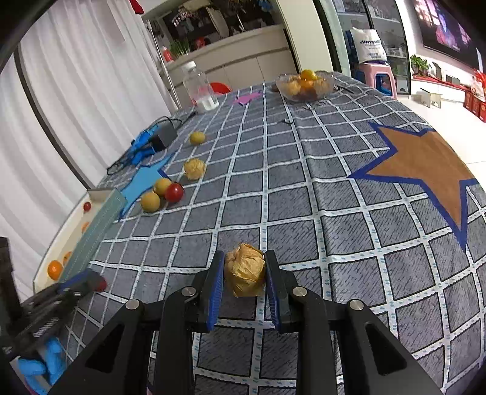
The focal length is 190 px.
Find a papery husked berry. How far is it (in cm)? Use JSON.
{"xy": [244, 269], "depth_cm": 10.2}
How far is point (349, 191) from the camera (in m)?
0.144
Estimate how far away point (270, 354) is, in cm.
8.5
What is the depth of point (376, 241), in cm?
10.8
